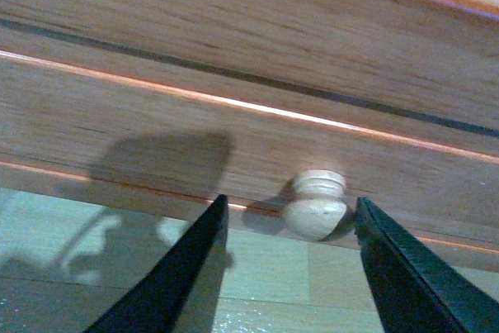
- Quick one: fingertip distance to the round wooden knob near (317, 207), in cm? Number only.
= 1.3
